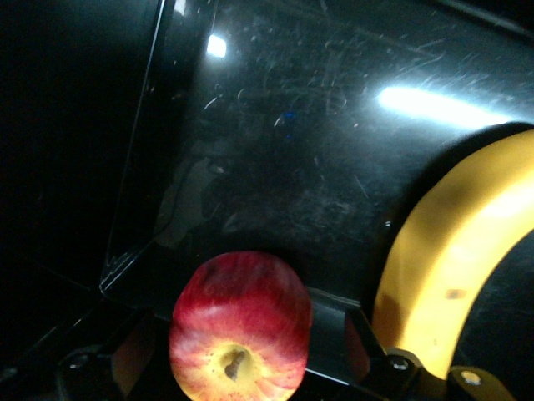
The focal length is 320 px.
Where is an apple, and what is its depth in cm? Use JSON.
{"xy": [242, 323], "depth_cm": 13.1}
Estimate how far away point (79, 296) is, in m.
0.185
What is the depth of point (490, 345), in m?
0.195
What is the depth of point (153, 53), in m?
0.161
